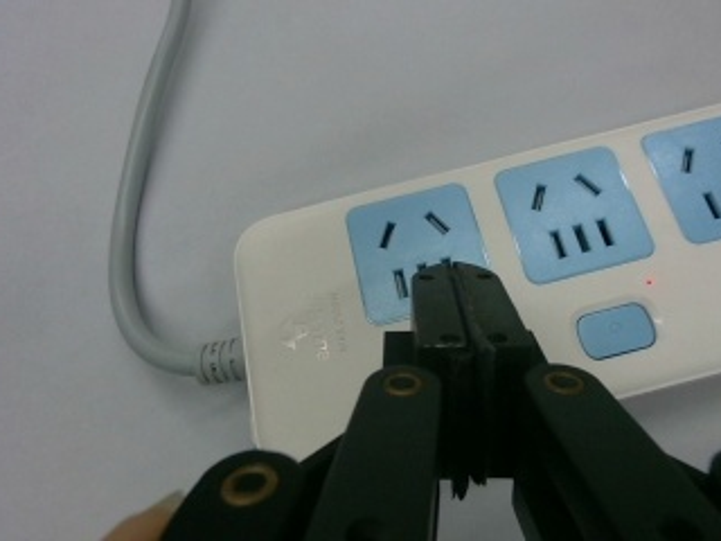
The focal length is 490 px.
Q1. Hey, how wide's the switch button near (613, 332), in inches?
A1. 0.4in.

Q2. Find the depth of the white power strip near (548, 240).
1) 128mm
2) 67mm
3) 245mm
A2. 1

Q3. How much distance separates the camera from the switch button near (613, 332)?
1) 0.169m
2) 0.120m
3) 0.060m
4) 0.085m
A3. 2

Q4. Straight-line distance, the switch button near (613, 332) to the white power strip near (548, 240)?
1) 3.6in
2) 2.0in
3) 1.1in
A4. 3

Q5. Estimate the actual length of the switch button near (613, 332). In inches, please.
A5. 0.7in.

